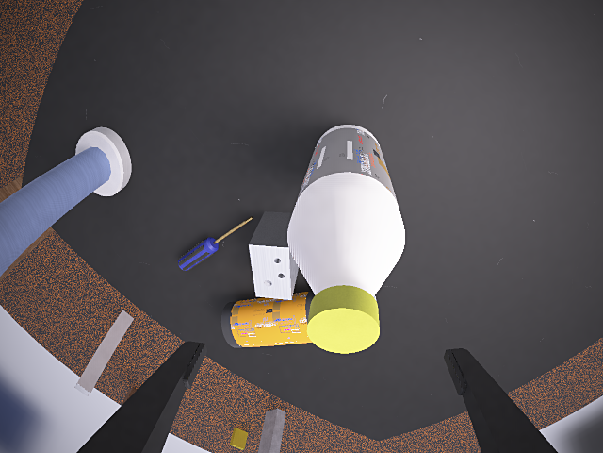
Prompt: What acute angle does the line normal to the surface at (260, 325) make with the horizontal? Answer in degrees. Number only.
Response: 50

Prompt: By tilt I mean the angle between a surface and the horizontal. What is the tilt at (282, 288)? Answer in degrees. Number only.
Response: 0

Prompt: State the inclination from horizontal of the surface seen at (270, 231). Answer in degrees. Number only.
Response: 90

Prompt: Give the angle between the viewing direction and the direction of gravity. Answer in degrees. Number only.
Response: 33

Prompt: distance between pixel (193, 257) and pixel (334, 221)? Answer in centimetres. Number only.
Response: 28

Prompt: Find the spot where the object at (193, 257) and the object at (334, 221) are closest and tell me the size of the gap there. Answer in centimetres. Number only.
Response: 9

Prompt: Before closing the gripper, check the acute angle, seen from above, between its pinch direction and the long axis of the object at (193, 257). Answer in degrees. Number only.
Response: 36

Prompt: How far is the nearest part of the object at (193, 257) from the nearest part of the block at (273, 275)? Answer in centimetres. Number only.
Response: 1

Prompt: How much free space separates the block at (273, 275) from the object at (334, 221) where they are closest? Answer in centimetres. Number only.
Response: 5

